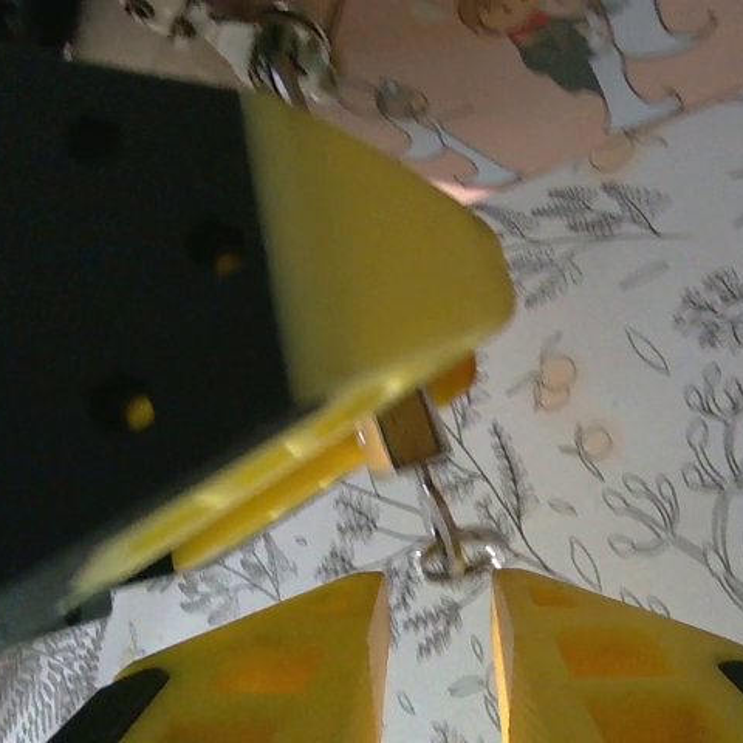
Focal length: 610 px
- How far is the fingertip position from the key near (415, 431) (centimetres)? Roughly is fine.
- It measures 3 cm.
